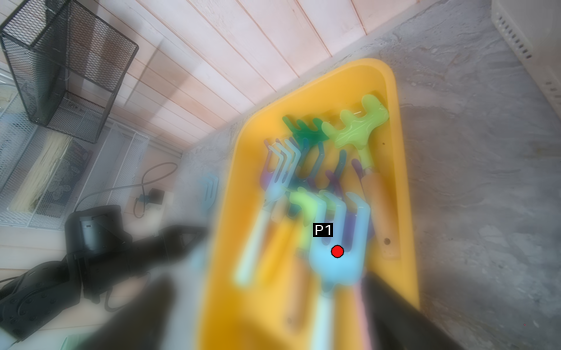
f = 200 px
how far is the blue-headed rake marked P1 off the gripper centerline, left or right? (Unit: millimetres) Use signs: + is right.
71
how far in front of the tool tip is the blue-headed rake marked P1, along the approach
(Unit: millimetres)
90
